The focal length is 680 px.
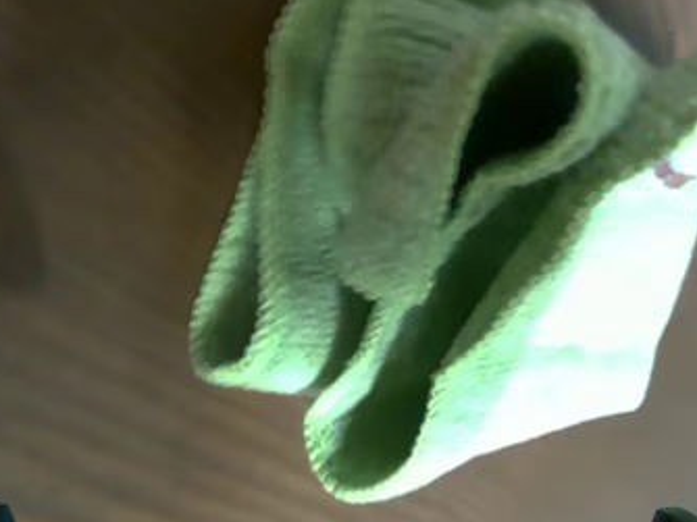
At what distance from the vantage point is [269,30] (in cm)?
14.3

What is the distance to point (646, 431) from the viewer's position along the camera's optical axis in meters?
0.348

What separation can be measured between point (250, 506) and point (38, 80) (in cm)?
12.1

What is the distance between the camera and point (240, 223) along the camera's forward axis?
0.484ft

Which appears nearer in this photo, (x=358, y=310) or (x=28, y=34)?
(x=28, y=34)

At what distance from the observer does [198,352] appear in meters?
0.149

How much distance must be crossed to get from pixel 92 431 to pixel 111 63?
0.253ft

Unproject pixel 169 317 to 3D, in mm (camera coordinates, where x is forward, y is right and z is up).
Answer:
(148, -40, -13)

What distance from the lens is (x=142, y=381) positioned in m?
0.148

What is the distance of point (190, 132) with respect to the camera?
0.454ft

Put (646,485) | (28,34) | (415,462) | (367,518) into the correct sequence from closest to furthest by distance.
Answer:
(28,34), (415,462), (367,518), (646,485)

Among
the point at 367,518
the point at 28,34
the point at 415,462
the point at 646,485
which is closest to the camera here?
the point at 28,34

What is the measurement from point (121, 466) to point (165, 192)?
64 millimetres

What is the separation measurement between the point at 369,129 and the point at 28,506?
10.6cm

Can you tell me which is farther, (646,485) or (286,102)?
(646,485)

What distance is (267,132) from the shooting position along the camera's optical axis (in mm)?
139

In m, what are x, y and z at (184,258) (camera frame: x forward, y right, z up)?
(0.146, -0.036, 0.000)

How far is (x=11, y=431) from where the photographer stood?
132 millimetres

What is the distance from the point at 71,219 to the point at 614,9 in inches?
7.01

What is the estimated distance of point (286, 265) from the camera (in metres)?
0.135

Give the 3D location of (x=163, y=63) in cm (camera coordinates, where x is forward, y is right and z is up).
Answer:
(13.1, -3.6, 3.8)

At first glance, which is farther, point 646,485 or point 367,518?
point 646,485
